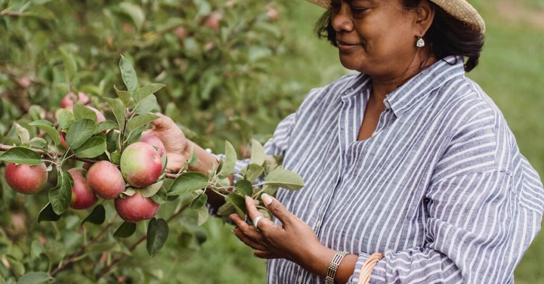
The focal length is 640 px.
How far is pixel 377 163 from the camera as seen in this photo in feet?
5.11

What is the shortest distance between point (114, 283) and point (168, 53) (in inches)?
32.0

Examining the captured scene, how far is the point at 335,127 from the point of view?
1780 mm

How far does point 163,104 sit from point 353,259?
1128mm

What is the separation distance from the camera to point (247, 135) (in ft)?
7.02

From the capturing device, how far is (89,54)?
2293 mm

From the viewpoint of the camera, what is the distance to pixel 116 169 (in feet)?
4.18

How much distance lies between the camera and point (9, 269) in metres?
1.66

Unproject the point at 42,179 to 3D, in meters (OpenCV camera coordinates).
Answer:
(-0.46, 0.07, 1.27)

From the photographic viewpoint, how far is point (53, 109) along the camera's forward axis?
1.84 m

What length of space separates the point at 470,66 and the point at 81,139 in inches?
41.5

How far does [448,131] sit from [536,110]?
4210mm

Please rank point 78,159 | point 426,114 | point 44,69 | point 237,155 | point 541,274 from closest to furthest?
point 78,159 → point 426,114 → point 44,69 → point 237,155 → point 541,274

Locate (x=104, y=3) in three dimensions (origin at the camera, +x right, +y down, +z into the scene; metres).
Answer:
(-0.71, -0.58, 2.71)

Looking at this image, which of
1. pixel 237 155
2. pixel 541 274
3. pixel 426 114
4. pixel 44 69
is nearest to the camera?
pixel 426 114

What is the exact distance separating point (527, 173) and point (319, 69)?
2041 mm

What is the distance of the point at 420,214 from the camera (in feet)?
4.87

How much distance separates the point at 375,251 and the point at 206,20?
1231mm

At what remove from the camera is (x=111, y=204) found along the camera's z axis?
82.0 inches

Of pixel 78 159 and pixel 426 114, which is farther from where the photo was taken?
pixel 426 114

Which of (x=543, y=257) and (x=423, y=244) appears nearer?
(x=423, y=244)

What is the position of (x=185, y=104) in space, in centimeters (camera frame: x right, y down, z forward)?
(-32, -14, 239)
